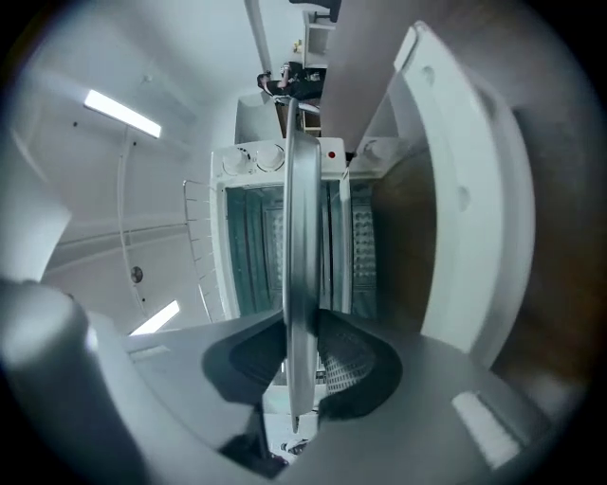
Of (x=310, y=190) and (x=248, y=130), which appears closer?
(x=310, y=190)

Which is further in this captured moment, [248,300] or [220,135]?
[220,135]

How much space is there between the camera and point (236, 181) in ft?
0.756

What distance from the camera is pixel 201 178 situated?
2.325m

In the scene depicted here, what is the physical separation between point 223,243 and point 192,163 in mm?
3335

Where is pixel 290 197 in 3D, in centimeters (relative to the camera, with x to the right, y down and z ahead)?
(-1.0, -3.0, 9.7)

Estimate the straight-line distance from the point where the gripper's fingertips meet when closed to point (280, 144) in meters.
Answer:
0.249

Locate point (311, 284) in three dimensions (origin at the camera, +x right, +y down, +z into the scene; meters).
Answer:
(0.004, 0.032, 0.100)

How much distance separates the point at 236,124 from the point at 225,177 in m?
3.302

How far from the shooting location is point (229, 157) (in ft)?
0.687

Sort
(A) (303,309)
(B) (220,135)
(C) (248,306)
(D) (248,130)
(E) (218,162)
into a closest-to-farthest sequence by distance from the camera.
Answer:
(A) (303,309) < (E) (218,162) < (C) (248,306) < (B) (220,135) < (D) (248,130)

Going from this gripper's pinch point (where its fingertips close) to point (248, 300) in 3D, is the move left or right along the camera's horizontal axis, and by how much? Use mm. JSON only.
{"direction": "left", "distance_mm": 122}

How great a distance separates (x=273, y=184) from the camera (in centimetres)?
24.5

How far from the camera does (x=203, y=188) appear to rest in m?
2.343

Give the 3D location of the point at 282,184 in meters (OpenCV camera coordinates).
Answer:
(-0.042, -0.101, 0.244)

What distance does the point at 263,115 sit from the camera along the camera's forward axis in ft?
8.886

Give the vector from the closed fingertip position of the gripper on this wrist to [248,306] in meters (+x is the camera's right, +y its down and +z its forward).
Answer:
(-0.123, 0.096, 0.186)

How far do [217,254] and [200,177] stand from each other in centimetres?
310.4

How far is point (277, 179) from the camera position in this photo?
0.231 meters

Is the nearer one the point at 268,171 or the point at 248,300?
the point at 268,171

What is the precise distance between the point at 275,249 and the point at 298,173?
1.256 feet

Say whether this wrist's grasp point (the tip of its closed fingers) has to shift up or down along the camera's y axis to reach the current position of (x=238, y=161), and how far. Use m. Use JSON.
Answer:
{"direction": "up", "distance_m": 0.187}

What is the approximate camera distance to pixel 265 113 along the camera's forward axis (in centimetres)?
265.8

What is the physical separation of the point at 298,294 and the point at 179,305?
3.402m

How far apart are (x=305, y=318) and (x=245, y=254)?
0.797 ft

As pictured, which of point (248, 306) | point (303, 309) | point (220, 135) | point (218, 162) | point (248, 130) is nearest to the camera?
point (303, 309)

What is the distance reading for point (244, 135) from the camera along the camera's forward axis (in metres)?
3.212
